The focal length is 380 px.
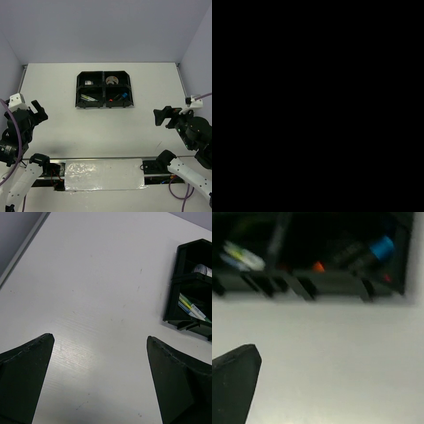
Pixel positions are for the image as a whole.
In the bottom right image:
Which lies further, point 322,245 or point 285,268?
point 322,245

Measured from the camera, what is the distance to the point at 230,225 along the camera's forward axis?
2.079 feet

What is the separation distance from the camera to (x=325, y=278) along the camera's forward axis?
498mm

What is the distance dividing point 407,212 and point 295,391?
0.292 m

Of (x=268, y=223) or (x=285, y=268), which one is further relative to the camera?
(x=268, y=223)

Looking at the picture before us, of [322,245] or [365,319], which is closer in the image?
[365,319]

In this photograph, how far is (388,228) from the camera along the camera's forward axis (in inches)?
21.30

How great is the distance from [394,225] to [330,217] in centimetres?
9.4

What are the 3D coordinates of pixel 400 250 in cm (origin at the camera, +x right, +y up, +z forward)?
(11.2, 9.3, 50.2)

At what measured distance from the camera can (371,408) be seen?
0.465 metres

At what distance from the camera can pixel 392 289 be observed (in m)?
0.476

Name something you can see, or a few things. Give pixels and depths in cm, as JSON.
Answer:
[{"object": "tray", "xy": [294, 284], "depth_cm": 52.9}, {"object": "blue-capped highlighter", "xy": [376, 250], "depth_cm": 54.1}]

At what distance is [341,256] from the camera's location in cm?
56.5

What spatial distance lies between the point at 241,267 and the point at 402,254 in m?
0.273

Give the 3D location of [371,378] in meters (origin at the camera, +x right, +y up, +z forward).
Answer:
(0.069, -0.077, 0.481)

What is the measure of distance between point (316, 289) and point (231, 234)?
0.689 feet

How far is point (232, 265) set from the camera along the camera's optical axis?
2.130ft

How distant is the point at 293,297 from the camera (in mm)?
583
